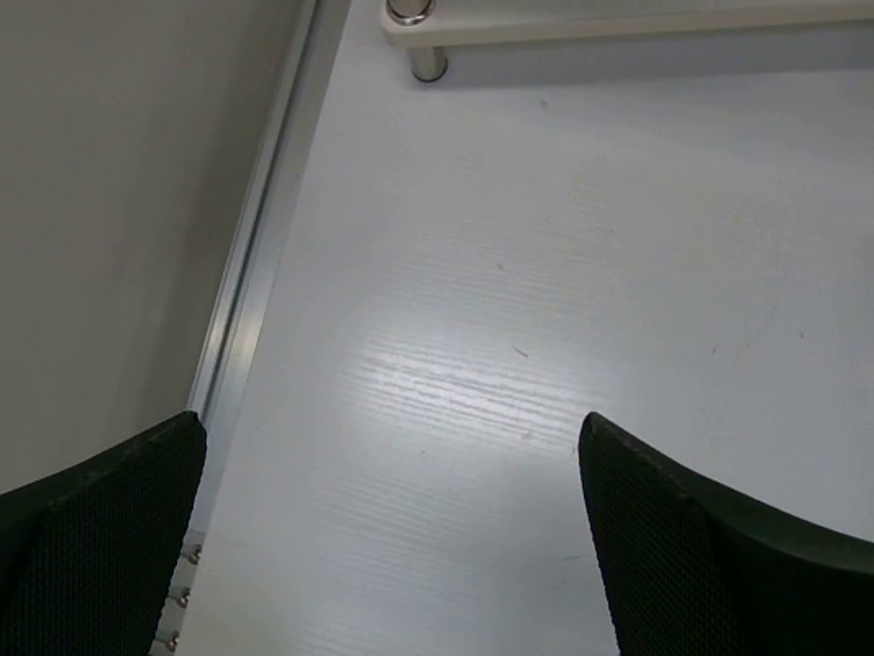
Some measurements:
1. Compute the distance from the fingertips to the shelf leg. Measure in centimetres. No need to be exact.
32 cm.
